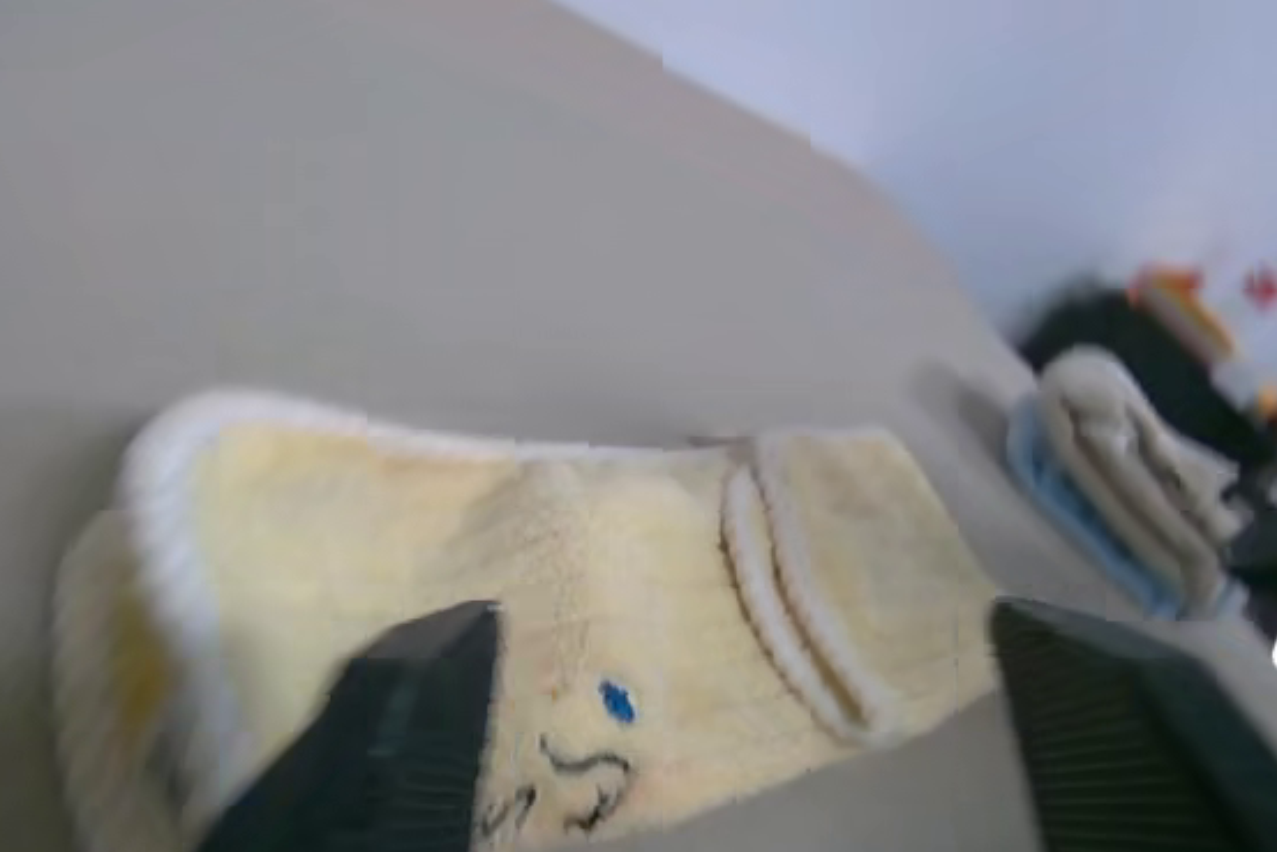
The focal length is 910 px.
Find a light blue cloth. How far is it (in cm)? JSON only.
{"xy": [1035, 465], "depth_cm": 55.5}
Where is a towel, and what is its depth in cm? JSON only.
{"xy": [289, 525], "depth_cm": 17.3}
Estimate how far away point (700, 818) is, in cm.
21.7
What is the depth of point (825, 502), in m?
0.33
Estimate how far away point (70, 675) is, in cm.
14.4
